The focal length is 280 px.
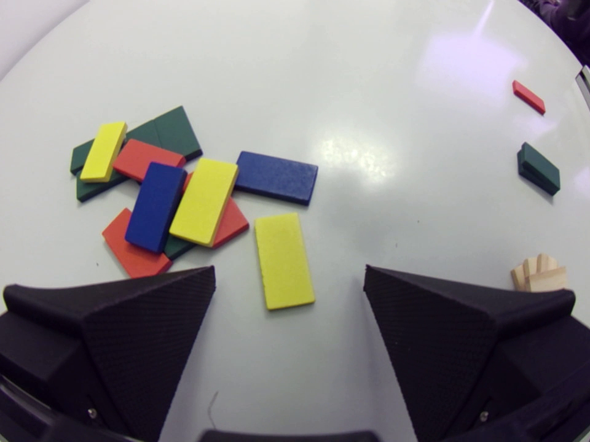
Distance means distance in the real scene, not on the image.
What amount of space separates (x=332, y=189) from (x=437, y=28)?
24.7 cm

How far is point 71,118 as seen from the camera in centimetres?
16.3

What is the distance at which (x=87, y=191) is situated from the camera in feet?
0.436

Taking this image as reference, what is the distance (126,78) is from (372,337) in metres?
0.252

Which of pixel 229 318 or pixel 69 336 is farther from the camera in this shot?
pixel 229 318

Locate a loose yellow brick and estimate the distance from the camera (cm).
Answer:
(283, 261), 12.2 cm

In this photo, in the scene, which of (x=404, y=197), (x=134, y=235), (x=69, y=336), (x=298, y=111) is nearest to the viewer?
(x=69, y=336)

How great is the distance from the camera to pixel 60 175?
0.143 m

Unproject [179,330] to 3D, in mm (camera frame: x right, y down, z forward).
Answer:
(-39, 38, 84)

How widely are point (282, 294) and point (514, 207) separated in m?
0.154

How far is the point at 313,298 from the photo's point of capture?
0.116 meters

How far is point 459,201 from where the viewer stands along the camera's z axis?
14.0 cm

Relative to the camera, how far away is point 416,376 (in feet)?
0.235

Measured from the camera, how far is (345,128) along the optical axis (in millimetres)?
157

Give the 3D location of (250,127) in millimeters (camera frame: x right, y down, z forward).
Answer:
(-26, -54, 156)

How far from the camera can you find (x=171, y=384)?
0.077 metres

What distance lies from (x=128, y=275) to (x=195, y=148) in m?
0.078

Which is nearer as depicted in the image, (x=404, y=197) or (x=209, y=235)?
(x=209, y=235)
